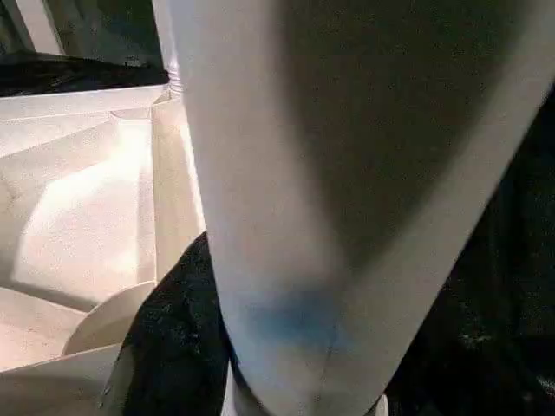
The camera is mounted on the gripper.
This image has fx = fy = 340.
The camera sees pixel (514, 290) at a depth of 23.9 centimetres.
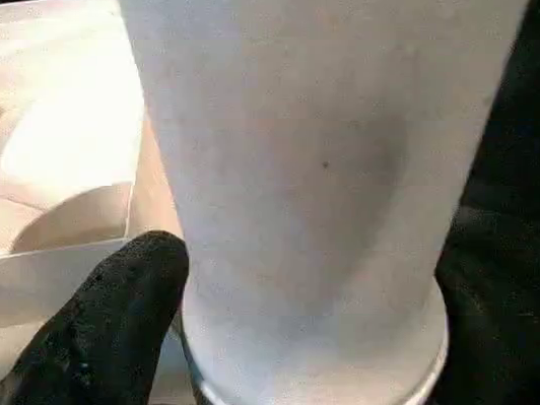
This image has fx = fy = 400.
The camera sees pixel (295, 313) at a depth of 5.5 centimetres.
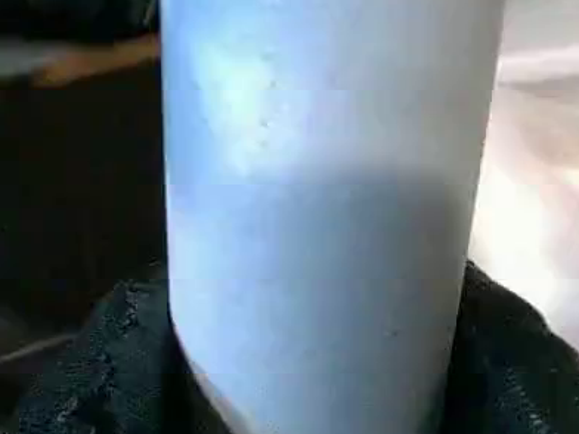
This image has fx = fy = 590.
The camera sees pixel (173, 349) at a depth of 7.8 centimetres.
